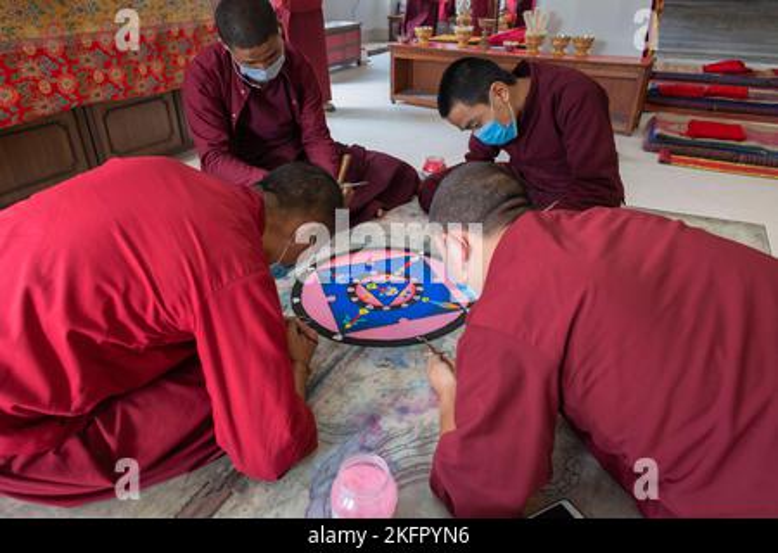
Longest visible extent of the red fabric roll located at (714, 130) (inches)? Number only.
11.7
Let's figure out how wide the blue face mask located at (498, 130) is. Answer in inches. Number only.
6.2
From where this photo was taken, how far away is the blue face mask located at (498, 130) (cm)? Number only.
243.0
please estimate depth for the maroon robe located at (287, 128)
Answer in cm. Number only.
275.4
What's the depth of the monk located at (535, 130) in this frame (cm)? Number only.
246.3
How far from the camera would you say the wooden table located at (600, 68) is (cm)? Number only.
410.5
